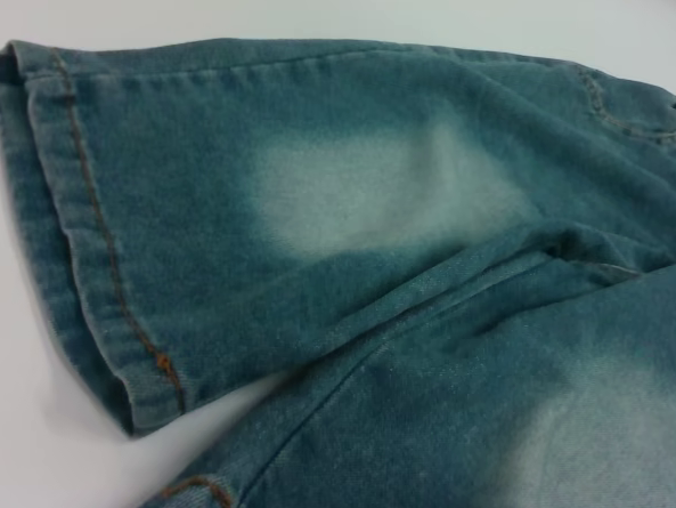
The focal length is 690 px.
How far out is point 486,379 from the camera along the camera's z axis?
0.272 metres

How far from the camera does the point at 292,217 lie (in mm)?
298

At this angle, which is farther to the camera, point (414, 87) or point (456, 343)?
point (414, 87)

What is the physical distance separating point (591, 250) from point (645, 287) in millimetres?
36

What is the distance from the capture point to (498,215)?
14.10 inches

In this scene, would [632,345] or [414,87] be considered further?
[414,87]

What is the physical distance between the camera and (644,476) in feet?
0.957

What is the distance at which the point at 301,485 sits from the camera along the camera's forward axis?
0.221 m

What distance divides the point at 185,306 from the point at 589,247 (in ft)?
0.639

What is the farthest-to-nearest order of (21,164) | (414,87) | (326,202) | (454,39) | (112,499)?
(454,39) > (414,87) > (326,202) > (21,164) > (112,499)

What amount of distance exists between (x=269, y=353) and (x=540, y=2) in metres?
0.471

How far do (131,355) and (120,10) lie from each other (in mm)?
200

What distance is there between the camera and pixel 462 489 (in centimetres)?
24.5

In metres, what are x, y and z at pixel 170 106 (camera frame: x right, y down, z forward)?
(-0.073, -0.064, 0.304)

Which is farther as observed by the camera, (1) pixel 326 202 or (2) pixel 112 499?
(1) pixel 326 202

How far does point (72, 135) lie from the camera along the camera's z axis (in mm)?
271

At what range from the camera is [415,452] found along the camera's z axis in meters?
0.245

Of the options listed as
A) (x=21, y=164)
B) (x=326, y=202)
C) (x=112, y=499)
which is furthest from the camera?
(x=326, y=202)

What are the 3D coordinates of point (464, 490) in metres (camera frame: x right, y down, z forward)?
(0.044, 0.083, 0.245)

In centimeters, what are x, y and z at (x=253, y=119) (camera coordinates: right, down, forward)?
(-3.9, -6.3, 32.5)

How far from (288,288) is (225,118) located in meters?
0.104

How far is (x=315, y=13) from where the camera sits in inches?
16.49

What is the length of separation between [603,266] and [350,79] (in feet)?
0.526
